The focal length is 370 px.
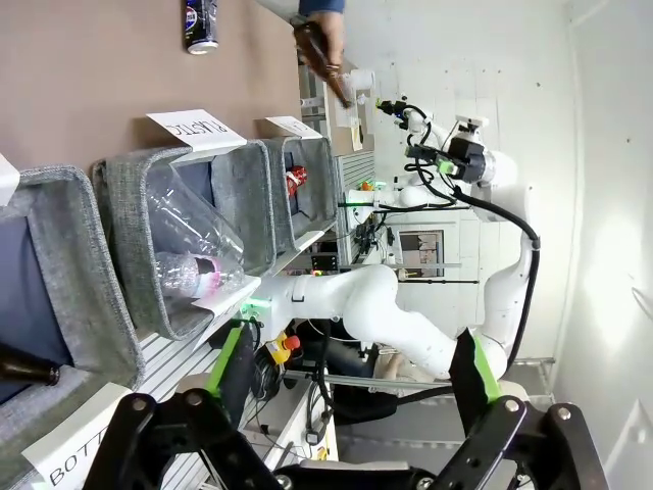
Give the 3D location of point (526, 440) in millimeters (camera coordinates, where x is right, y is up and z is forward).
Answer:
(61, -58, 91)

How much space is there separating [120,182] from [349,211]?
5.392ft

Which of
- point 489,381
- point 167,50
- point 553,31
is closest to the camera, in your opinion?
point 489,381

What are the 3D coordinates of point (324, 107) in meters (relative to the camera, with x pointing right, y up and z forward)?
(-0.007, 0.708, 1.747)

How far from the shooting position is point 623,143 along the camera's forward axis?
6.155 ft

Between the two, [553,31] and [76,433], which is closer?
[76,433]

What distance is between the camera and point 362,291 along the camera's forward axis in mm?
831

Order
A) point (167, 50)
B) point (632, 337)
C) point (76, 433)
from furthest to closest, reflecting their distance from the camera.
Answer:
point (632, 337)
point (167, 50)
point (76, 433)

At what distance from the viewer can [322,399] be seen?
125.2 cm

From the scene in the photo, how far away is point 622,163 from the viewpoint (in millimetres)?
1933

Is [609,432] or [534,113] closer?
[609,432]

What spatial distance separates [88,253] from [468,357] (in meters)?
0.33

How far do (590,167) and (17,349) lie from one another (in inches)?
134.38

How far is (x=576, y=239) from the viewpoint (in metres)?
2.80

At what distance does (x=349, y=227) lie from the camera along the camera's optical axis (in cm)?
198.4

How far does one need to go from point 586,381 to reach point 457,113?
2585 mm

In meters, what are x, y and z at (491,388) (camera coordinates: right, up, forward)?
(0.055, -0.046, 0.108)

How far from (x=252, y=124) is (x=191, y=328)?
18.45 inches

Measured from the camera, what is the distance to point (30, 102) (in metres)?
0.28

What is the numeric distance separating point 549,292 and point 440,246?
4.606ft

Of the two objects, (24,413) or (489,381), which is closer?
(489,381)

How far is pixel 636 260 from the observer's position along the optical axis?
1.82 metres

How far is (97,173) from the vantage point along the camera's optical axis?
1.232ft
